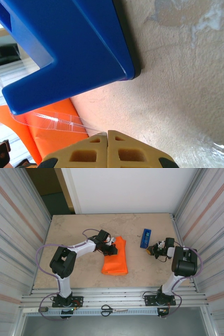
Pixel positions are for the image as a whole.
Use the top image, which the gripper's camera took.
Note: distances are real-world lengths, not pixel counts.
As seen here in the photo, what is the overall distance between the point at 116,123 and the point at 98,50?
0.091 m

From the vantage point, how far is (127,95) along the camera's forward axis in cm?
11.7

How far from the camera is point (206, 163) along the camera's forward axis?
8.2cm

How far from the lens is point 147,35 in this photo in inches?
3.16

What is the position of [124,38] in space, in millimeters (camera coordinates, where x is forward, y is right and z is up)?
(83, 6, 23)

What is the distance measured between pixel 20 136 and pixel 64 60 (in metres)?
0.204

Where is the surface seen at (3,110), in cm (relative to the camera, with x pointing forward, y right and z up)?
(23.5, -16.0, -3.9)

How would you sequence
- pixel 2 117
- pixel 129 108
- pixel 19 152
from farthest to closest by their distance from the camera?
pixel 19 152, pixel 2 117, pixel 129 108

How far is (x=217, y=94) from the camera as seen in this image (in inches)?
2.49

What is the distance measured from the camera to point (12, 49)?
3.762 meters

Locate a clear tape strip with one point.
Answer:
(47, 121)

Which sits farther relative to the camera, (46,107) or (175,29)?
(46,107)

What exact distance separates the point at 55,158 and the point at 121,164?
2.6 centimetres

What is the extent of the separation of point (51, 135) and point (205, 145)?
0.675ft

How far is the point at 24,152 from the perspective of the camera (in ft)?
2.585

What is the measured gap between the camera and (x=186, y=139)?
86 millimetres

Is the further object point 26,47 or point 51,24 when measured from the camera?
point 26,47

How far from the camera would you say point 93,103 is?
184mm
